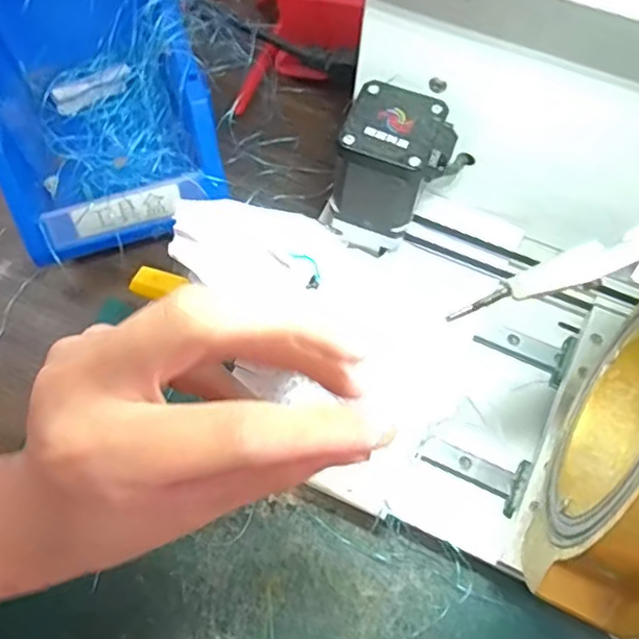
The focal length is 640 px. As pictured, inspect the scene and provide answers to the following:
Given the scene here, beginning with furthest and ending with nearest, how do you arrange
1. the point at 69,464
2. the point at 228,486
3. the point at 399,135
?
the point at 399,135 > the point at 228,486 > the point at 69,464

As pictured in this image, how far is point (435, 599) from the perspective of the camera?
1.063 ft

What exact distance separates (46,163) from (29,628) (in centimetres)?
28.1

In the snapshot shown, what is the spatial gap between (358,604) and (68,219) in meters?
0.26

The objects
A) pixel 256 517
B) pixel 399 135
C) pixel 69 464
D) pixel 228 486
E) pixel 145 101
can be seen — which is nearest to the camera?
pixel 69 464

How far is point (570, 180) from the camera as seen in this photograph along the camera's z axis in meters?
0.33

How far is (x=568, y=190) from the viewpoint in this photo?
33.0 cm

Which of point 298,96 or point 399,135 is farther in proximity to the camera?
point 298,96

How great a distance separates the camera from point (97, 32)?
44.0 cm

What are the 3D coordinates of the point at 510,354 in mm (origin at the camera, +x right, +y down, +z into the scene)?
(98, 19, 350)

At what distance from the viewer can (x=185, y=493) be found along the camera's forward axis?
0.671 feet

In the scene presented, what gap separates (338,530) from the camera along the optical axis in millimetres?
334

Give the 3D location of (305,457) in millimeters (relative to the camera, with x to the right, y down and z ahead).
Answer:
(-5, 42, 193)

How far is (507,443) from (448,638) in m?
0.10

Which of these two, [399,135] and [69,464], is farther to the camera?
[399,135]

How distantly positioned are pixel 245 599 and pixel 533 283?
0.707 ft

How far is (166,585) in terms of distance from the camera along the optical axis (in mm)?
318

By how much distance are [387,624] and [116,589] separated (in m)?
0.14

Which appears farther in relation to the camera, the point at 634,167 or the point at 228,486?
the point at 634,167

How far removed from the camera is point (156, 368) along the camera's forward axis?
0.596 ft

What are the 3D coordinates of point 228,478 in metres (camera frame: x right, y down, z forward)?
(-0.031, 0.052, 0.204)

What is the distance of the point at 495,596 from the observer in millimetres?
325

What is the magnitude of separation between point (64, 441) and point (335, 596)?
0.20m
